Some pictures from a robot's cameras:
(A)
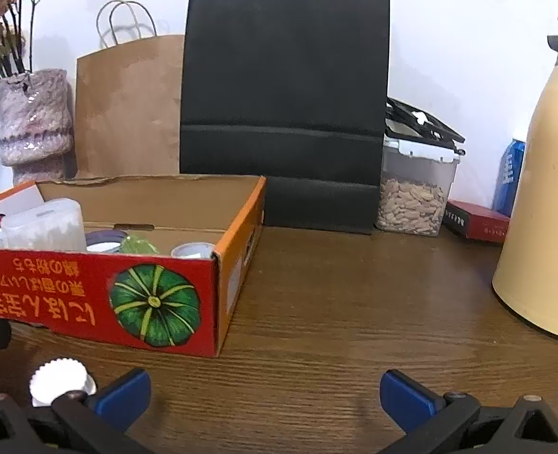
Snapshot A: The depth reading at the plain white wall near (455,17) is 0.45m.
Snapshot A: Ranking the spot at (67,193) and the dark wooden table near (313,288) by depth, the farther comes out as the spot at (67,193).
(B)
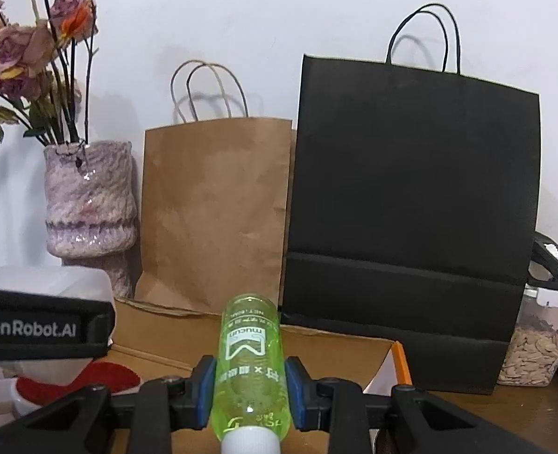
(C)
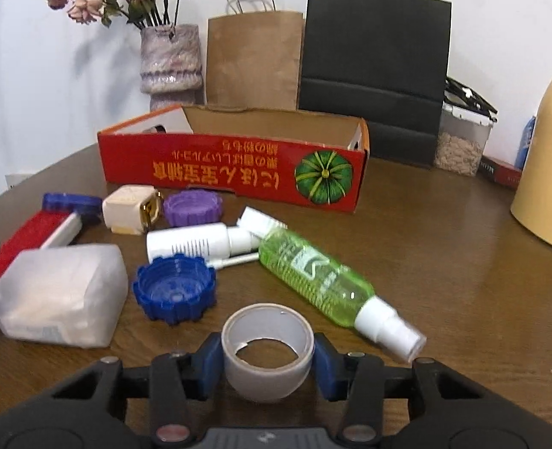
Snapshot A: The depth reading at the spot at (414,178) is 0.44m.
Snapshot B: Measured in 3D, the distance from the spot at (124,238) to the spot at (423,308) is 0.36m.
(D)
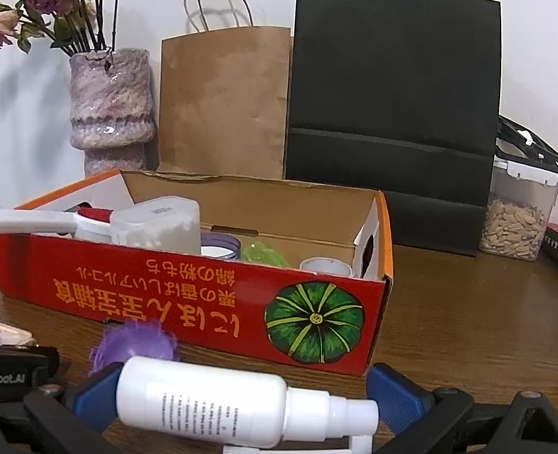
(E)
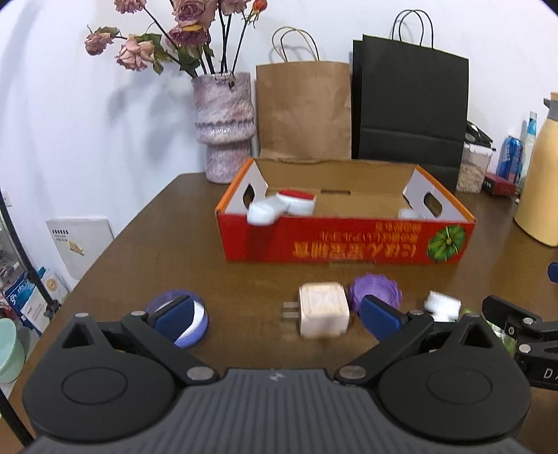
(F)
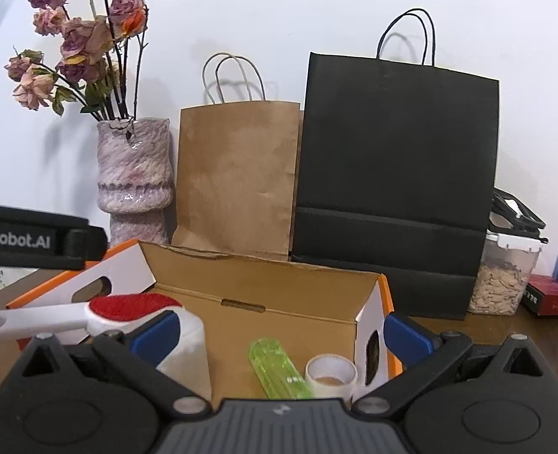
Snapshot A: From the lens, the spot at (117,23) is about 0.48m away.
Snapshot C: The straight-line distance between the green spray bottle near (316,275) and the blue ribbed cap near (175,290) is 0.09m.
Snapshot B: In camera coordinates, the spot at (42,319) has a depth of 0.08m.
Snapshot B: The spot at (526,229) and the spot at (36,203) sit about 0.74m from each other.
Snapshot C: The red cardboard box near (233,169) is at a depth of 0.34m.
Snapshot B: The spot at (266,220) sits 0.38m from the camera.
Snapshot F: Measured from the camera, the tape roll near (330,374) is 0.25m away.
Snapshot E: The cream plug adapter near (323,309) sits 0.22m from the camera.
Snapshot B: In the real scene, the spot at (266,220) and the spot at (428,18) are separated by 0.35m, point to point.
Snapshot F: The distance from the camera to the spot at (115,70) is 0.42m.
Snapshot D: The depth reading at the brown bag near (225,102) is 0.51m.
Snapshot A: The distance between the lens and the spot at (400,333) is 0.24m.
